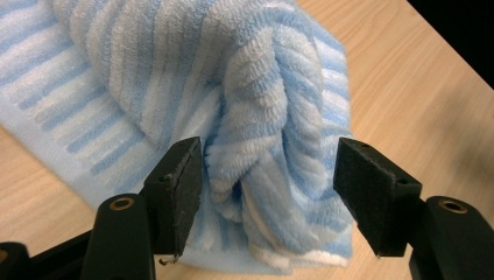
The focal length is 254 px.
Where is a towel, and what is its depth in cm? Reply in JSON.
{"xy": [274, 145], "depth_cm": 11.1}
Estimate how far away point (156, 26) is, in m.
0.119
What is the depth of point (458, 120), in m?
0.263
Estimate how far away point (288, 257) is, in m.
0.122
